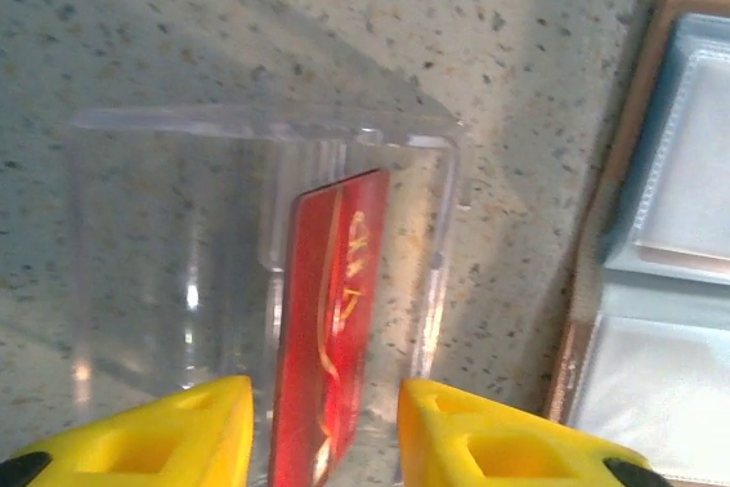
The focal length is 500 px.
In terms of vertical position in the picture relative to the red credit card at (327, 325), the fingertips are further down.
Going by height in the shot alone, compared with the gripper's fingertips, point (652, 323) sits higher.
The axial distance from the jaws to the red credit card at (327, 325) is 2.4 centimetres.
